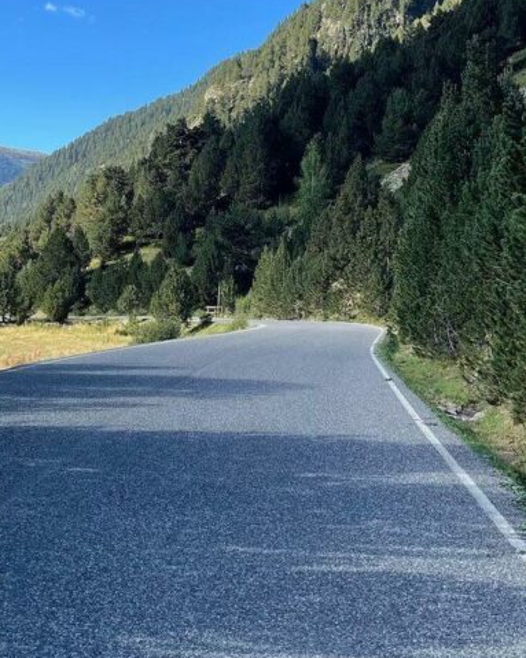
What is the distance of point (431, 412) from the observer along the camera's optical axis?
14132 mm

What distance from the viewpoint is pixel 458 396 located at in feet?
58.4

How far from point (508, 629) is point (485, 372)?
10.00m

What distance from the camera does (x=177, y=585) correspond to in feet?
16.5

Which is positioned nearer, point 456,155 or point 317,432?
point 317,432

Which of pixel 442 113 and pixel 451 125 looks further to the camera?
pixel 442 113

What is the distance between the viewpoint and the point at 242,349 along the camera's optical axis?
91.2 feet

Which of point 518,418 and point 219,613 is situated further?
point 518,418

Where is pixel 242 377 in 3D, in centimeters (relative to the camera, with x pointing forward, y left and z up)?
(1803, 49, -98)

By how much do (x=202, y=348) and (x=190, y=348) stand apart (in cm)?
51

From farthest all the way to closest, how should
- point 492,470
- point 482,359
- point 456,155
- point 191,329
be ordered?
point 191,329 → point 456,155 → point 482,359 → point 492,470

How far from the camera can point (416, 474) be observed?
8.58 metres

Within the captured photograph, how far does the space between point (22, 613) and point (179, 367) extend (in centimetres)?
1590

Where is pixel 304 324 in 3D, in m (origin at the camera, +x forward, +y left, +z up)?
(60.35, -2.99, 0.56)

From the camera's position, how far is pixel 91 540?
5.82m

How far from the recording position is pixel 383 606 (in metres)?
4.86

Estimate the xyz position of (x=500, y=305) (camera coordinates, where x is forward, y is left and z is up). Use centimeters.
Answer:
(1298, -374, 44)

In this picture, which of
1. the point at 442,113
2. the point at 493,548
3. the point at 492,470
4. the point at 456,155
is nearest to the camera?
the point at 493,548

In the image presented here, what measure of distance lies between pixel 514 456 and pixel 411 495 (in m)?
3.80

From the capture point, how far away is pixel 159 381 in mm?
16867

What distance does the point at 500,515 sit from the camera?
7096 millimetres

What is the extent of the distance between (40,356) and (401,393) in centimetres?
2403

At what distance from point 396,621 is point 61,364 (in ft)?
56.5
